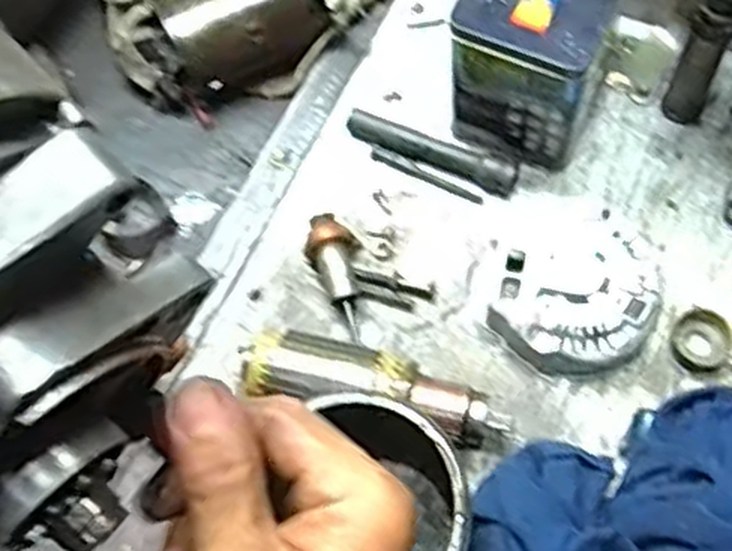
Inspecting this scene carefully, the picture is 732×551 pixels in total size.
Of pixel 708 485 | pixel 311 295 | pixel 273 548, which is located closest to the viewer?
pixel 273 548

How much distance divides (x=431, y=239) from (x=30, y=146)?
397mm

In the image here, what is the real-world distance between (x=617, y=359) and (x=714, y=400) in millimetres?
63

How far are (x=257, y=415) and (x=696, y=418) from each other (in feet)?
1.009

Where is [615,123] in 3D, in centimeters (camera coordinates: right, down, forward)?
(18.4, -11.2, 61.9)

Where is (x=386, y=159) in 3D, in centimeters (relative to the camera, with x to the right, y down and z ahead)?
(1.6, -8.3, 62.3)

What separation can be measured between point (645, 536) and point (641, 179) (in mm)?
256

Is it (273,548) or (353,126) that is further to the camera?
(353,126)

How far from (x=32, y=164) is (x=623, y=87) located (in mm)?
512

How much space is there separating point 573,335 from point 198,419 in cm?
31.2

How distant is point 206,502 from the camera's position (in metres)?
0.273

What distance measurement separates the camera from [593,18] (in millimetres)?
515

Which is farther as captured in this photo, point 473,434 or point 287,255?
point 287,255

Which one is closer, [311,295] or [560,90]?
[560,90]

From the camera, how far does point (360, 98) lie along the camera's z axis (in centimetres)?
64.9

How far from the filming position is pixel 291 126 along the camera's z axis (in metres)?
0.651

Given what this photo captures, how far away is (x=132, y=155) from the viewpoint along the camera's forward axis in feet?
2.235

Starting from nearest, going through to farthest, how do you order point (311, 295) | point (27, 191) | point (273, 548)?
point (27, 191)
point (273, 548)
point (311, 295)

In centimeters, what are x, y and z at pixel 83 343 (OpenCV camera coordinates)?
(-7.0, 1.7, 23.6)

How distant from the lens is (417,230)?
0.600 metres

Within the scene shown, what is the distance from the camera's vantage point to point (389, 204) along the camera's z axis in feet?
2.002

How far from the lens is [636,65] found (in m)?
0.652

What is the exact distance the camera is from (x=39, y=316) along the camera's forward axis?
0.233m
